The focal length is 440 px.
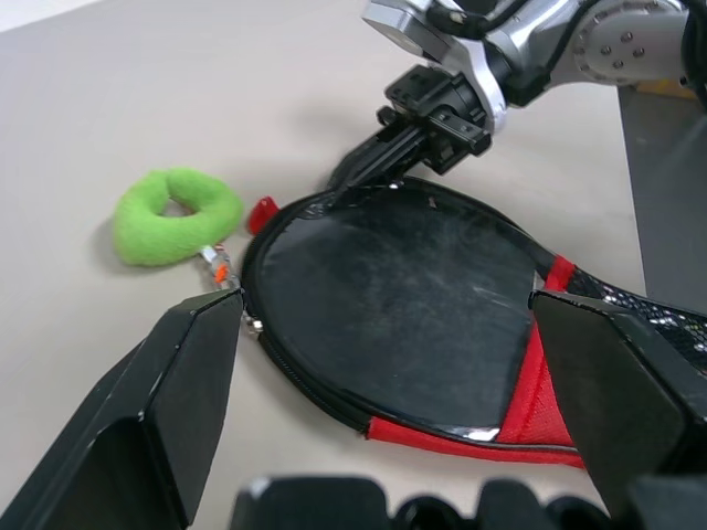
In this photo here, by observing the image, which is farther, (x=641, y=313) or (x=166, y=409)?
(x=641, y=313)

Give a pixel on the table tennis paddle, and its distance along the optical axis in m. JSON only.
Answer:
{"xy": [398, 315], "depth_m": 0.222}

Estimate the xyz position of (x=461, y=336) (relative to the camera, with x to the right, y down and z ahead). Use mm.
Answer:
(53, 34, 217)

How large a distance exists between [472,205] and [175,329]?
230 mm

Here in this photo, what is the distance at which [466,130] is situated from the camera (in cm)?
24.4

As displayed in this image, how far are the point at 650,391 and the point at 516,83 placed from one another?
0.241 metres

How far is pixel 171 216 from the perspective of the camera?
0.258 metres

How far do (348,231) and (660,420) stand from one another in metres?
0.202

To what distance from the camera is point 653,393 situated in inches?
2.52

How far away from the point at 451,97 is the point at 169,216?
179 mm

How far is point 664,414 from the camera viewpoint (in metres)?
0.062

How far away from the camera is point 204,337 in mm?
79

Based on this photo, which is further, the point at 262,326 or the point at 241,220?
the point at 241,220

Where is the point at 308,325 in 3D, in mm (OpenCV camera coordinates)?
(-22, 28, 211)

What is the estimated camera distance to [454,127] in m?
0.246

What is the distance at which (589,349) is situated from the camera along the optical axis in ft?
0.264

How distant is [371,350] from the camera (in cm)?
20.6

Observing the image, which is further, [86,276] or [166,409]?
[86,276]
